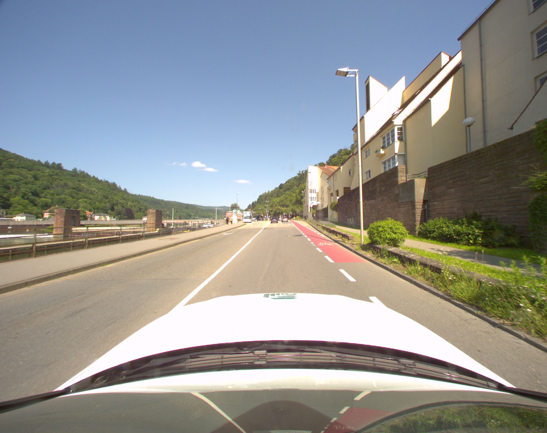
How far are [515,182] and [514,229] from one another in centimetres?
160

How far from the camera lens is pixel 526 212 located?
6.20m

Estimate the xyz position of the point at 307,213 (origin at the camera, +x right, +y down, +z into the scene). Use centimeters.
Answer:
(1107, -73, 7456)

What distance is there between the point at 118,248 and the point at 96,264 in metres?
3.21

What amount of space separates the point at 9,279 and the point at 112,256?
309cm

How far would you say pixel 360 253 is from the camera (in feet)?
25.5

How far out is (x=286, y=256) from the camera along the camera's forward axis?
781 cm

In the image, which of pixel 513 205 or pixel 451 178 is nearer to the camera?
pixel 513 205

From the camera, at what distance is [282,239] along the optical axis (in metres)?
13.6

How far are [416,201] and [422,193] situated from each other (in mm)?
536

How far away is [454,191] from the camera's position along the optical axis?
9701mm

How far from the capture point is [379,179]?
1542 centimetres

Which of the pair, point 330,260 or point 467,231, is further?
point 467,231

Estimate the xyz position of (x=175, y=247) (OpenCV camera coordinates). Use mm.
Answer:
(-5661, 1768, 11340)

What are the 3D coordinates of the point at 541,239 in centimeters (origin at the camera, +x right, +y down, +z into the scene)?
(765, 70, 592)

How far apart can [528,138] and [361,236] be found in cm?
683

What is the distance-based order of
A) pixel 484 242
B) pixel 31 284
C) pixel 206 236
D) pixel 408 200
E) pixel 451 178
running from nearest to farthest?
1. pixel 31 284
2. pixel 484 242
3. pixel 451 178
4. pixel 408 200
5. pixel 206 236

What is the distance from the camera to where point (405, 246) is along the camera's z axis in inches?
291

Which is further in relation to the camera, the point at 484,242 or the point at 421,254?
the point at 484,242

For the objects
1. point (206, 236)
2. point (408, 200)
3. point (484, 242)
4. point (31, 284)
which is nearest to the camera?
point (31, 284)

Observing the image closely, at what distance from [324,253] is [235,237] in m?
9.35

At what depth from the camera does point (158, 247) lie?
412 inches

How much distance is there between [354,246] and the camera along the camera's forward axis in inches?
364
